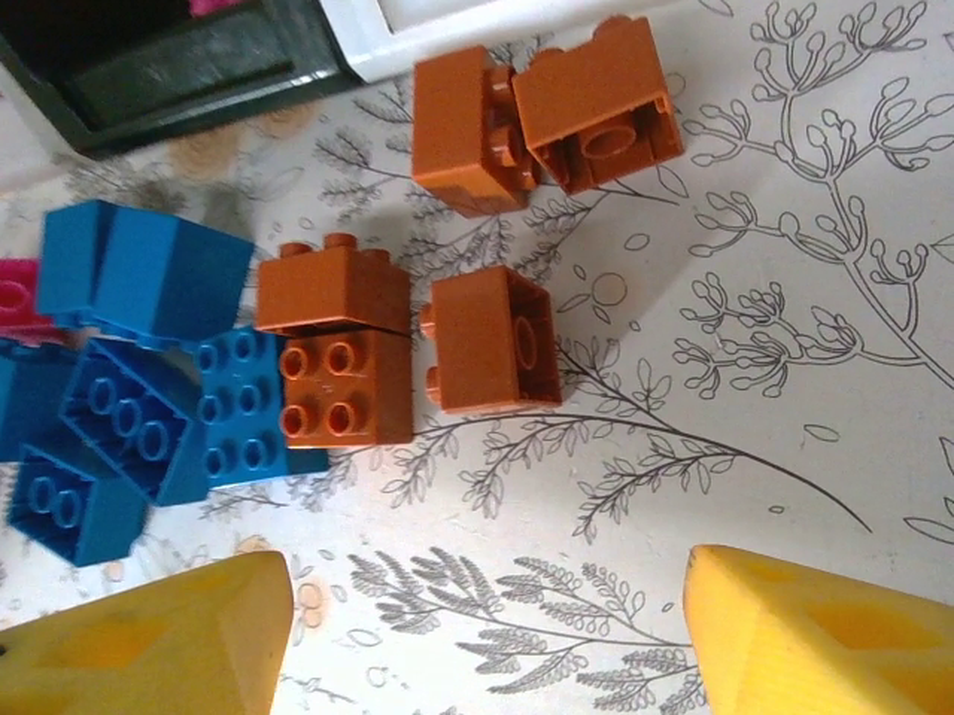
Q1. To approach the orange brick seen at (333, 289) from the side away from the brown lego seen at (488, 319), do I come in from the right or left, in the camera view?
A1. left

Q2. If one arm comes in from the left edge of the photo and another from the right, which arm is nearer to the orange brick seen at (333, 289), right or left?
A2. left

Q3. If the image is covered over from the bottom upward, is the blue brick seen at (240, 405) hidden before the orange brick seen at (333, 289)?
A3. yes

Q4. Taking horizontal pixel position as a number rising toward the right, does the blue brick seen at (240, 405) score lower than the brown lego seen at (488, 319)?
A4. yes

